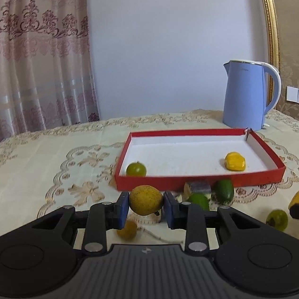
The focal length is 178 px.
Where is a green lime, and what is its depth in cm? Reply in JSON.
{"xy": [136, 170], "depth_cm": 29.8}
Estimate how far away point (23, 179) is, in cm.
33.2
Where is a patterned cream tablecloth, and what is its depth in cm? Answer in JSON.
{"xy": [41, 161], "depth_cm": 40.2}
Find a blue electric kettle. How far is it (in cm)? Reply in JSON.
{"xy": [246, 95], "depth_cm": 47.3}
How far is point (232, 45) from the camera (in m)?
0.863
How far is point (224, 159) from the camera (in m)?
0.358
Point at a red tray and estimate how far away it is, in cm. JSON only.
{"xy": [179, 183], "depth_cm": 26.9}
